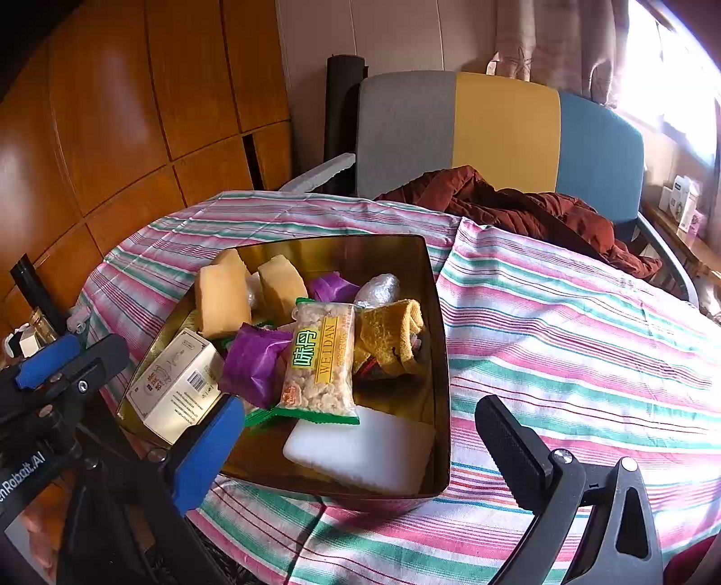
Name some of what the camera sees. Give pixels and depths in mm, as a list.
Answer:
- green-edged WEIDAN rice snack [320, 360]: 201 mm
- gold box [437, 315]: 225 mm
- purple packet [254, 360]: 199 mm
- striped cloth [586, 338]: 250 mm
- white carton [176, 386]: 189 mm
- white block [360, 450]: 171 mm

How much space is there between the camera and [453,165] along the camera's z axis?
2.739 feet

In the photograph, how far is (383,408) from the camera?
0.734 ft

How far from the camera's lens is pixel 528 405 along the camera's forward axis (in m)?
0.20

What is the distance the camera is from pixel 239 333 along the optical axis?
0.722 feet

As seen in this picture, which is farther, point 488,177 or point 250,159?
point 250,159

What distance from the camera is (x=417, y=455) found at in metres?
0.17

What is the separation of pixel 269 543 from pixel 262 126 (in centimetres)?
146.3

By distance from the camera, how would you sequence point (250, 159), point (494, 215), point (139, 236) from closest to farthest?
point (494, 215)
point (139, 236)
point (250, 159)

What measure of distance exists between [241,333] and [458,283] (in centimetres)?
26.3

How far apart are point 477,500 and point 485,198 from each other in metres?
0.59

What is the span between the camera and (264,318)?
305 millimetres

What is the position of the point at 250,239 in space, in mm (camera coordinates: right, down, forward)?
(-202, -141, 475)

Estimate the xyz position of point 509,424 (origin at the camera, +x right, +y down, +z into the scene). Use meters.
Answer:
(0.052, 0.038, 0.080)

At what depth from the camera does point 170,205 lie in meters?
0.79

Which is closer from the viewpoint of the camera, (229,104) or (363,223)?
(363,223)

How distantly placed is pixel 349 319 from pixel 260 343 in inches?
2.91

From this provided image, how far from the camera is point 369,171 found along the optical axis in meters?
0.99
